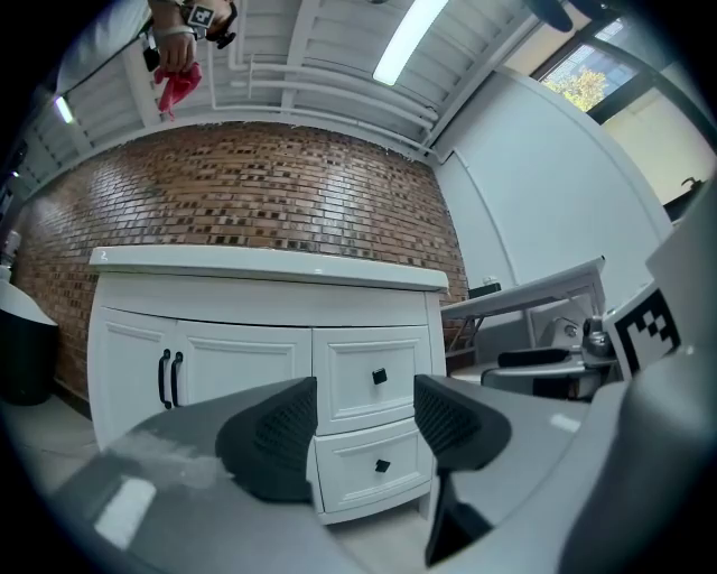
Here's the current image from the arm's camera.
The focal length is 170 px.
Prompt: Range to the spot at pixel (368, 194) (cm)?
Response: It's about 103.9 centimeters away.

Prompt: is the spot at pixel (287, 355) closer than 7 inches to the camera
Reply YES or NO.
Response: NO.

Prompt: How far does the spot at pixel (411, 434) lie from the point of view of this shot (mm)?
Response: The camera is 310 millimeters from the spot at pixel (411, 434).

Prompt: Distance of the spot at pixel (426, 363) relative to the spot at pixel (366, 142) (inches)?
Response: About 67.3 inches apart.

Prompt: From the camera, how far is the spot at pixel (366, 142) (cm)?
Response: Somewhere near 122.6 centimeters.

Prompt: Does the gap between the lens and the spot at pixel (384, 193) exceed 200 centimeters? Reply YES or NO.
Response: NO.

